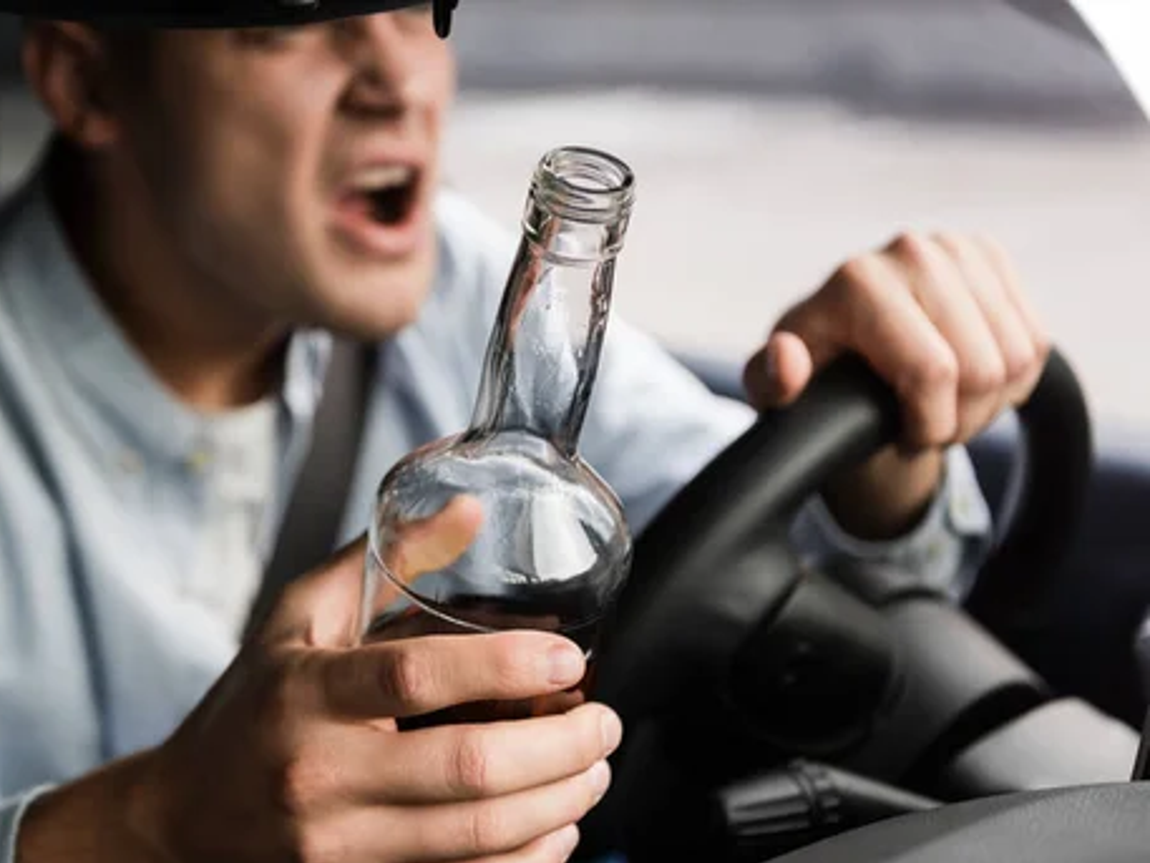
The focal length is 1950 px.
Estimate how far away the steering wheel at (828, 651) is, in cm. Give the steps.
Edge pixels: (632, 731), (1135, 731)
Actual span ≈ 24.1 cm
Span in the image = 1135 − 632 = 503 px
Distance = focal length × actual span / span in the image = 1950 × 24.1 / 503 = 93.4 cm
